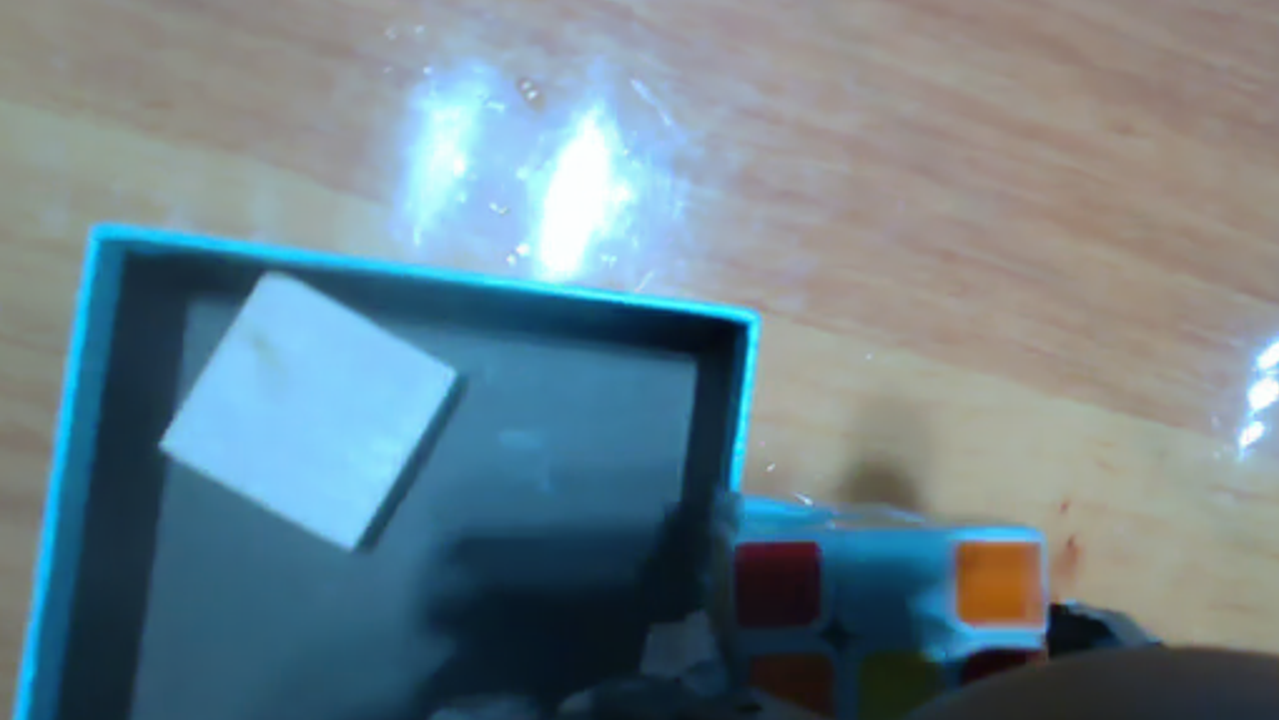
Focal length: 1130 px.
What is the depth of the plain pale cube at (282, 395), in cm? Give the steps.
Physical span ≈ 4.9 cm
Endpoints: (213, 355), (404, 466)
Apparent span = √((404 − 213)² + (466 − 355)²) = 221 px
Depth = focal length × physical span ÷ apparent span = 1130 × 4.9 ÷ 221 = 25.1 cm
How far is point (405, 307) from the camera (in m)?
0.299
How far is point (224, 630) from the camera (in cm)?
31.1
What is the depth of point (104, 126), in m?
0.310
